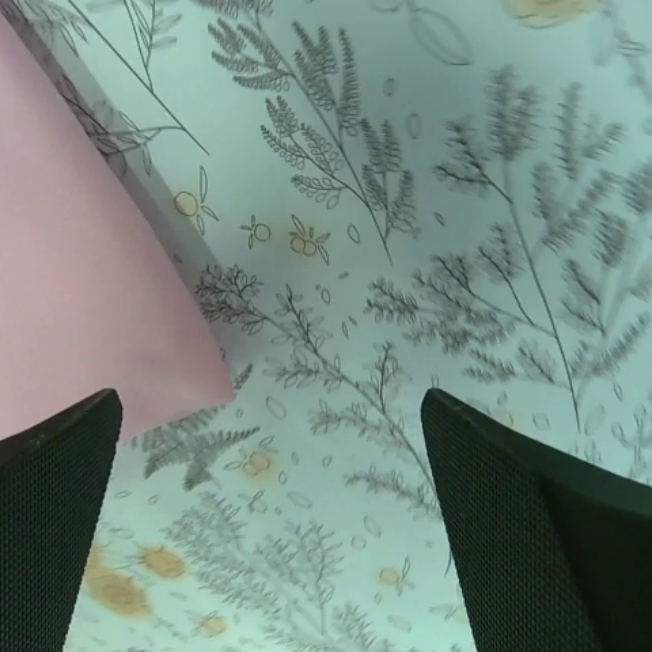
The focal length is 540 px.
Euclidean distance to the pink cloth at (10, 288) from fingertips ... 11 centimetres
